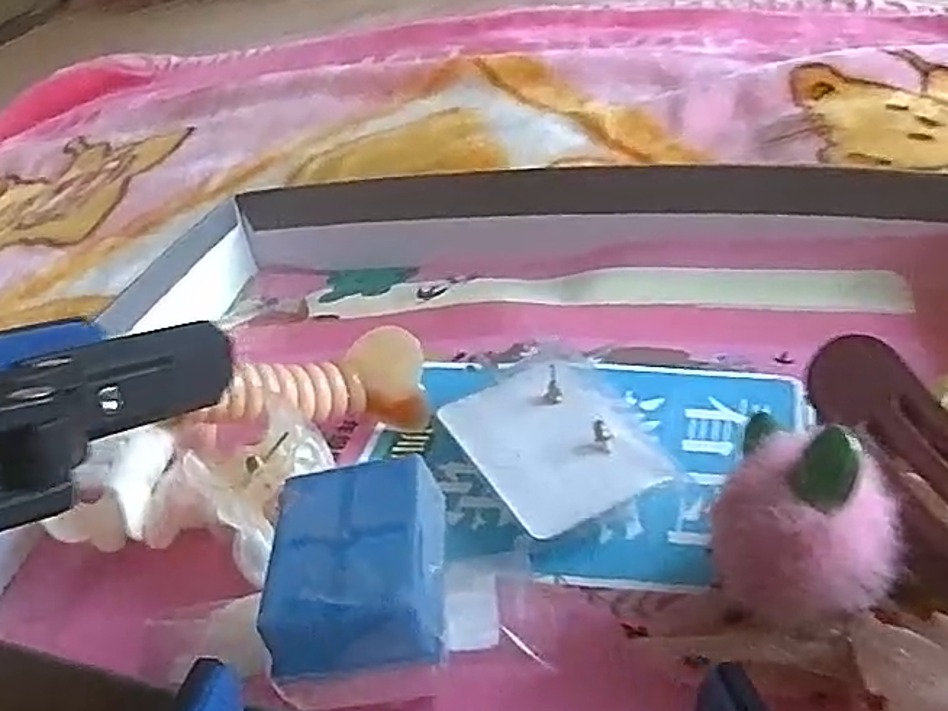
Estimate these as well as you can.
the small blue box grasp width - 0.03 m
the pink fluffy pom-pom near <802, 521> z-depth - 0.15 m
